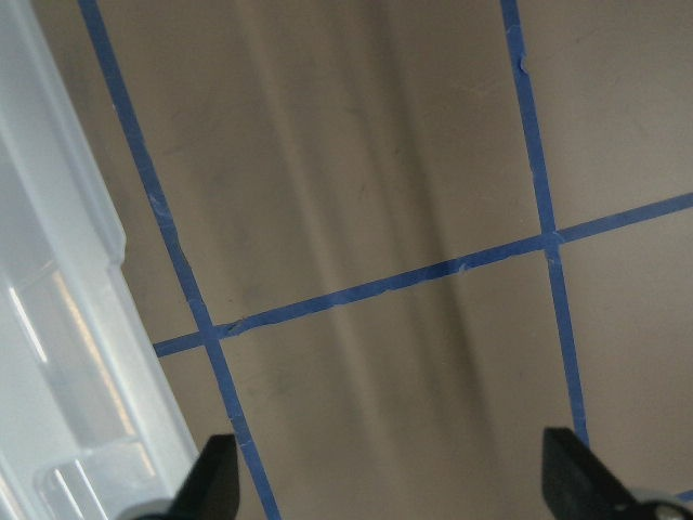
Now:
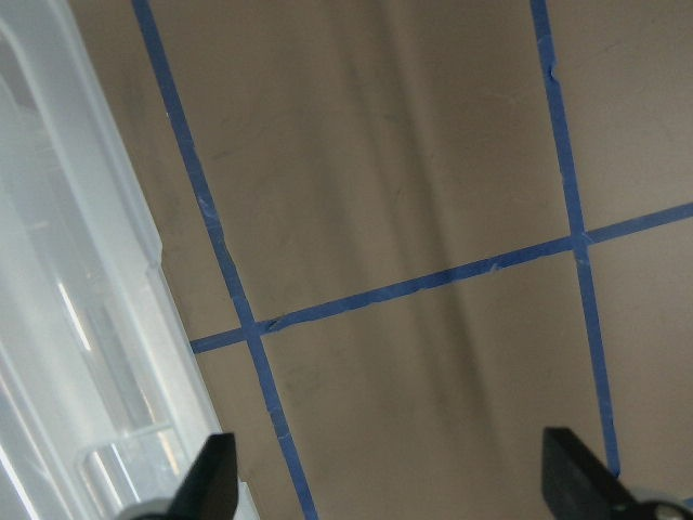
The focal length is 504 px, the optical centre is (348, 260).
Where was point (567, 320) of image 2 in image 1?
[538, 321]
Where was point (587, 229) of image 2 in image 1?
[558, 227]
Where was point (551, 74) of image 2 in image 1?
[521, 66]
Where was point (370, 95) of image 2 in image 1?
[331, 88]
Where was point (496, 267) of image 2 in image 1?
[465, 267]
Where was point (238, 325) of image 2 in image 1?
[195, 329]
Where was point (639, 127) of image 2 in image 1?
[611, 121]
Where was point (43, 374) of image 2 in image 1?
out of view
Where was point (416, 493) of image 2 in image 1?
[384, 499]
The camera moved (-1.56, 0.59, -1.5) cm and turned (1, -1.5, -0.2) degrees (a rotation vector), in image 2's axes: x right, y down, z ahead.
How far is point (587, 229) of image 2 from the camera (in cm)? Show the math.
In image 1: (558, 227)
Lens distortion: small
With the camera's turn undone = (558, 227) rotated by (-1, 1.5, 0.2) degrees = (574, 236)
Disparity in x = 574 - 587 = -13 px
Pixels from centre = 574 - 348 = 226 px
Depth = (focal length * move right - pixels from centre * move ahead) / disparity = (504 * (-1.56) - 226 * (-1.5)) / (-13) = (-786.24 - (-339)) / (-13) = -447.24 / (-13) = 34.4 cm
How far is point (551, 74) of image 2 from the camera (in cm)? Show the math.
In image 1: (521, 66)
Lens distortion: small
With the camera's turn undone = (521, 66) rotated by (-1, 1.5, 0.2) degrees = (535, 75)
Disparity in x = 535 - 551 = -16 px
Pixels from centre = 535 - 348 = 187 px
Depth = (focal length * move right - pixels from centre * move ahead) / disparity = (504 * (-1.56) - 187 * (-1.5)) / (-16) = (-786.24 - (-280.5)) / (-16) = -505.74 / (-16) = 31.6 cm
